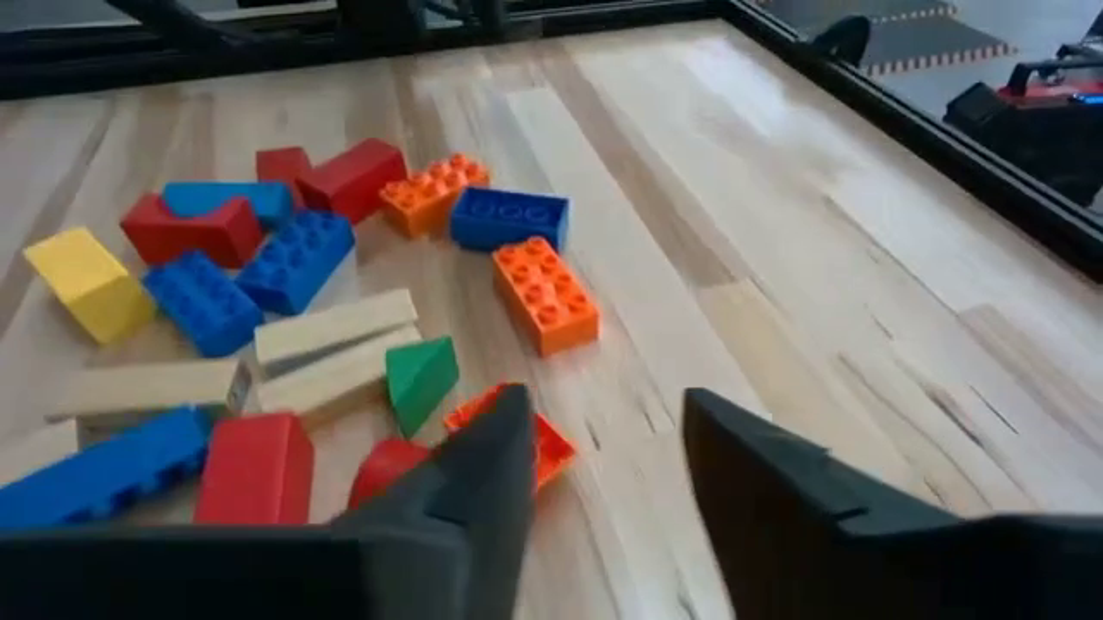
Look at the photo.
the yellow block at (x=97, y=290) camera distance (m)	0.270
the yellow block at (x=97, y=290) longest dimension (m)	0.068
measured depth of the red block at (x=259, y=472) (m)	0.203
